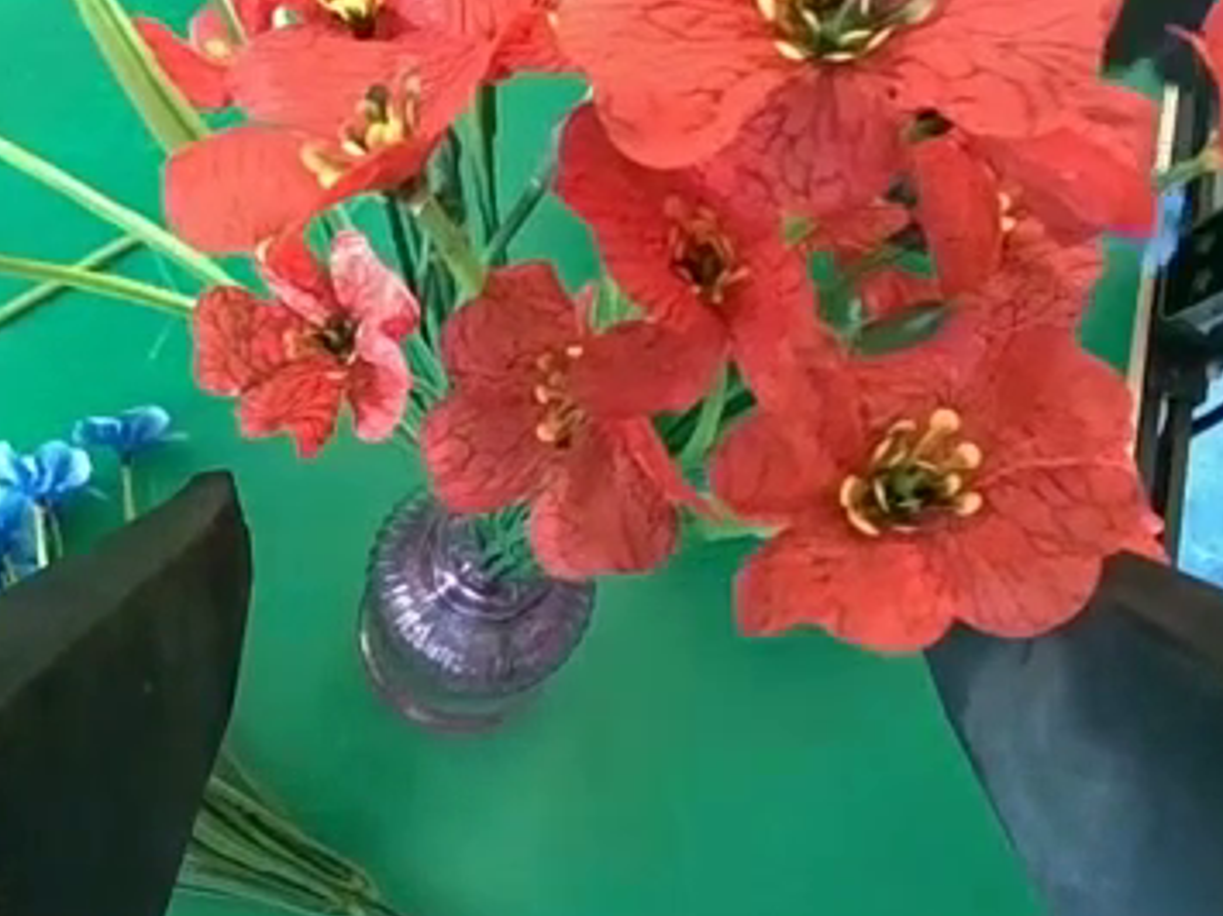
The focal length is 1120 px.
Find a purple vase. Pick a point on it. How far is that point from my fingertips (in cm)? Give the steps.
Where the fingertips would meet: at (588, 526), depth ≈ 11.0 cm
Purple vase: at (473, 614), depth ≈ 27.0 cm
Forward = object depth - fingertip depth = 27.0 - 11.0 = 16.0 cm
Right of the fingertips ≈ -1.3 cm
Down from the fingertips ≈ 5.0 cm
Straight-line distance = √(forward² + right² + down²) = √(16.0² + (-1.3)² + 5.0²) = 16.8 cm
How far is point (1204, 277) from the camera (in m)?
0.425
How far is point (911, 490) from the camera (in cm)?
8.8
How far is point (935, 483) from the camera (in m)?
0.087
